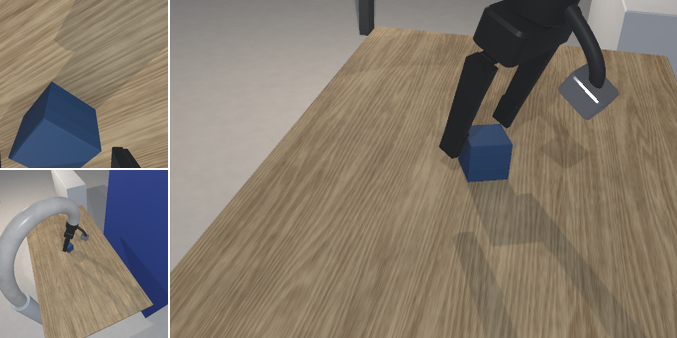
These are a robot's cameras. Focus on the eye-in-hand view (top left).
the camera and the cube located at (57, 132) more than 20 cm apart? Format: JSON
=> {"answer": false}
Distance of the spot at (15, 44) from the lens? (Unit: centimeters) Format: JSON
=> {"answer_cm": 13.0}
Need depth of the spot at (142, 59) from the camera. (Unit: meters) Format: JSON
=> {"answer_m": 0.141}
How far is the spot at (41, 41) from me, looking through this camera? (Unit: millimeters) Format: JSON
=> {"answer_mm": 130}
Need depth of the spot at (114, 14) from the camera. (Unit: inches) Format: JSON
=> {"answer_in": 4.8}
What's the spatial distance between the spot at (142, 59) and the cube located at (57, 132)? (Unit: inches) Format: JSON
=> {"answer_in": 3.2}
